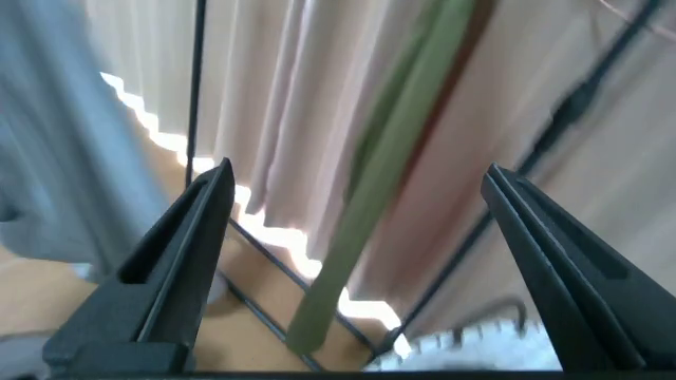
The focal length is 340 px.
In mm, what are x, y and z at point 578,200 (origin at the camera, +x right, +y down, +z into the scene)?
(444, 15, 623)

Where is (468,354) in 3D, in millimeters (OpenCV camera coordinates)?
(222, 273, 573)

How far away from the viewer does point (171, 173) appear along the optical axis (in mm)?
1180

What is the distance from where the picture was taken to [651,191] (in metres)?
0.56

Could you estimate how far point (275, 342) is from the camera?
2.857 feet

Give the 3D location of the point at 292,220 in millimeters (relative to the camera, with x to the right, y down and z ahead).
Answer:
(-148, 94, 1140)

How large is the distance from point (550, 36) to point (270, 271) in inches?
33.70

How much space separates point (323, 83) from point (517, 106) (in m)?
0.44

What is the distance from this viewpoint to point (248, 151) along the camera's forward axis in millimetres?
1088

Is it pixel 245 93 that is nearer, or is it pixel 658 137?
pixel 658 137

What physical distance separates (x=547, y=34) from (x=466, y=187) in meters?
0.31

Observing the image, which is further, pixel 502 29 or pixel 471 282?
pixel 471 282

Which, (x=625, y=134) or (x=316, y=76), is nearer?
(x=625, y=134)

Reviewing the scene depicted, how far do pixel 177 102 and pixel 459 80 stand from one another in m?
0.97

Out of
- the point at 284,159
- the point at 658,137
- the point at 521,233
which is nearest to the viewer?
the point at 521,233

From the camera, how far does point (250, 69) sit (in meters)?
0.94

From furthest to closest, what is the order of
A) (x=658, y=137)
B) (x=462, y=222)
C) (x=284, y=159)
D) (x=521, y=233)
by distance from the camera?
(x=284, y=159), (x=462, y=222), (x=658, y=137), (x=521, y=233)

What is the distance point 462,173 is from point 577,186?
203mm

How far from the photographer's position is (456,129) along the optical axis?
67.5cm

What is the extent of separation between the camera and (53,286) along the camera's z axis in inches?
32.48

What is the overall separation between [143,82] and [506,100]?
1.23 m

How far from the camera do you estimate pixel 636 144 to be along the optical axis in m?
0.54

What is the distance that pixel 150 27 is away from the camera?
1.10 meters
